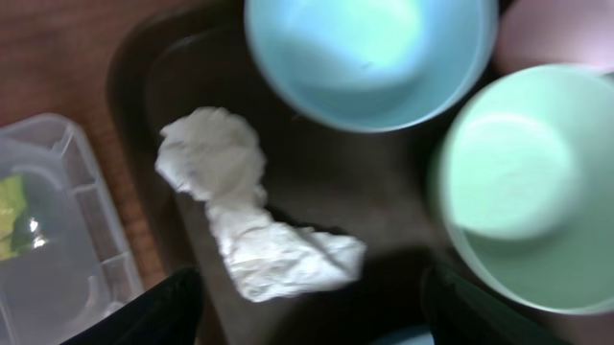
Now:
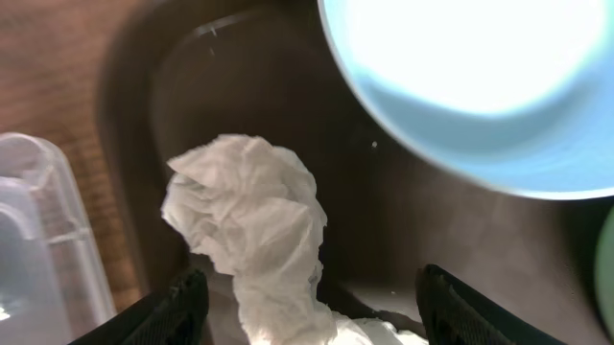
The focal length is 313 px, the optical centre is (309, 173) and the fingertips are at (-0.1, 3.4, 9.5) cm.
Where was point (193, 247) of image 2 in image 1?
[179, 187]
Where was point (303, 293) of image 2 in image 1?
[249, 205]
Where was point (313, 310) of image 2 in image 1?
[256, 214]
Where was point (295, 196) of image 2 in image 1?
[244, 145]
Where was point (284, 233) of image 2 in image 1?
[236, 167]
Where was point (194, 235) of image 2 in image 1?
[179, 178]
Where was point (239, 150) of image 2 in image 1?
[208, 117]
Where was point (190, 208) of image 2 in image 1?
[176, 159]
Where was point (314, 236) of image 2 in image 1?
[255, 168]
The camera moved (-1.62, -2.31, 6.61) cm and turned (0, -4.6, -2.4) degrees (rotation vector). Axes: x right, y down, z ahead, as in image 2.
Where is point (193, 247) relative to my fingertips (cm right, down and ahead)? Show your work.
Match in image 1: (179, 187)
Lens distortion: small
Corrected for the turn = (179, 187) rotated by (0, 4.6, 2.4) degrees = (207, 182)
Shift in y = 182 - 247 = -65 px
Pixels from centre = 182 - 173 = 9 px
Depth = (focal length * move down - pixels from centre * move ahead) / shift = (313 * (-2.31) - 9 * 6.61) / (-65) = (-723.03 - 59.49) / (-65) = -782.52 / (-65) = 12.0 cm
Right of the camera = (x - centre x) * depth / focal length = (193 - 309) * 12.0 / 313 = -4.4 cm
Down from the camera = (y - centre y) * depth / focal length = (247 - 173) * 12.0 / 313 = 2.8 cm
Offset = (right, down, depth) - fingertips = (-4.4, 2.8, 12.0) - (-0.1, 3.4, 9.5) = (-4.3, -0.6, 2.5) cm
Between the fingers? no
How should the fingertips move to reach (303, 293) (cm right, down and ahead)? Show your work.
Match in image 1: (249, 205)
Lens distortion: small
Corrected for the turn = (249, 205) rotated by (0, 4.6, 2.4) degrees = (273, 203)
Shift in y = 203 - 293 = -90 px
Pixels from centre = 203 - 173 = 30 px
Depth = (focal length * move down - pixels from centre * move ahead) / shift = (313 * (-2.31) - 30 * 6.61) / (-90) = (-723.03 - 198.3) / (-90) = -921.33 / (-90) = 10.2 cm
Right of the camera = (x - centre x) * depth / focal length = (303 - 309) * 10.2 / 313 = -0.2 cm
Down from the camera = (y - centre y) * depth / focal length = (293 - 173) * 10.2 / 313 = 3.9 cm
Offset = (right, down, depth) - fingertips = (-0.2, 3.9, 10.2) - (-0.1, 3.4, 9.5) = (-0.1, 0.5, 0.7) cm
Between the fingers? yes
